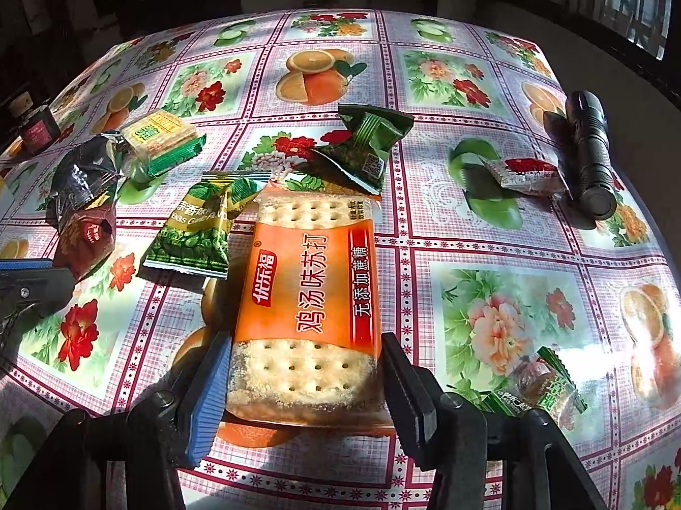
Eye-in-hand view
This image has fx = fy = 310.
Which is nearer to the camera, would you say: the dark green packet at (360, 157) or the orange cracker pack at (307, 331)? The orange cracker pack.
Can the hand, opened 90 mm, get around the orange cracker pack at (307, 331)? Yes.
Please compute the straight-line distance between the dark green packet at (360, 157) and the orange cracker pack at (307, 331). 121 mm.
